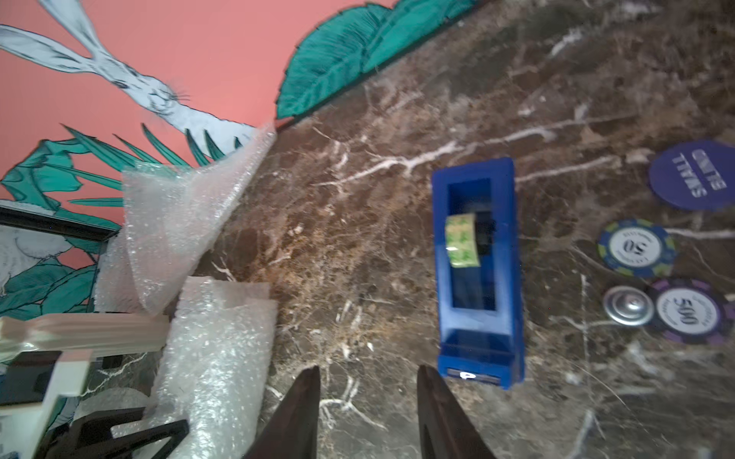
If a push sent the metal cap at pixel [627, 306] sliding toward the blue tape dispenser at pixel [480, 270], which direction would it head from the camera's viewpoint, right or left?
left
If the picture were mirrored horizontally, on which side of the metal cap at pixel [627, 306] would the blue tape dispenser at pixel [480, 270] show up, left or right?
right
